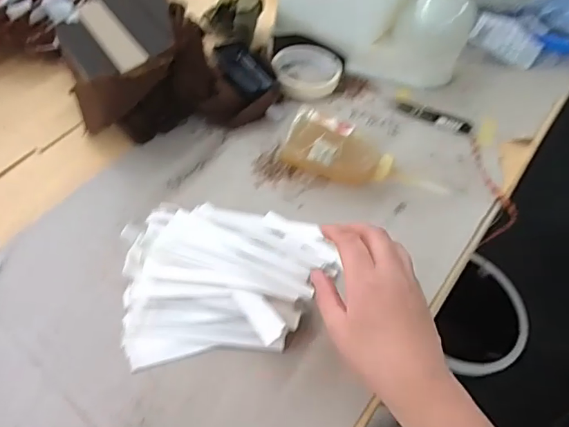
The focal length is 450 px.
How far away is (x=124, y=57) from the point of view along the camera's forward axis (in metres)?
0.467

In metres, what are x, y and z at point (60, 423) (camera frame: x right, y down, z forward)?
(-0.186, 0.174, 0.356)

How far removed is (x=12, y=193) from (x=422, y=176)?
467mm

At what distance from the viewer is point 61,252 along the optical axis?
442 mm

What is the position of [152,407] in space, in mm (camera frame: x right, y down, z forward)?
(-113, 164, 374)

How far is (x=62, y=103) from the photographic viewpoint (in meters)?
0.555

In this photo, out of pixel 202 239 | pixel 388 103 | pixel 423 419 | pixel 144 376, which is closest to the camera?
pixel 423 419

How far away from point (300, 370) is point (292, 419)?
4.0 cm

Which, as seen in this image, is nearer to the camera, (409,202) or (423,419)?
(423,419)

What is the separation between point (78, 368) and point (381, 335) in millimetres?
259

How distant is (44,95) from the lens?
0.559m

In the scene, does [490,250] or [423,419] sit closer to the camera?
[423,419]

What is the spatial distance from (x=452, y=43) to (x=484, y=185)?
196mm

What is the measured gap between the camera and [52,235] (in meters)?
0.451

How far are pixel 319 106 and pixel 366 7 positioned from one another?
133 millimetres

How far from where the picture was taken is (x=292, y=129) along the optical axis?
0.491 meters

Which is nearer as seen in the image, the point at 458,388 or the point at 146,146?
the point at 458,388

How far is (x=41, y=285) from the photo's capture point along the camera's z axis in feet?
1.378

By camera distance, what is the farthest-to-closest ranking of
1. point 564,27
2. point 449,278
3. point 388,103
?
point 564,27 → point 388,103 → point 449,278

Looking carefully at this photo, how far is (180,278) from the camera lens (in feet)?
1.330

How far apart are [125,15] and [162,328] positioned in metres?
0.361

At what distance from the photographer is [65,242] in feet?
1.470

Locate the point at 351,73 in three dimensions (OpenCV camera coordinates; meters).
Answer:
(0.088, -0.193, 0.630)
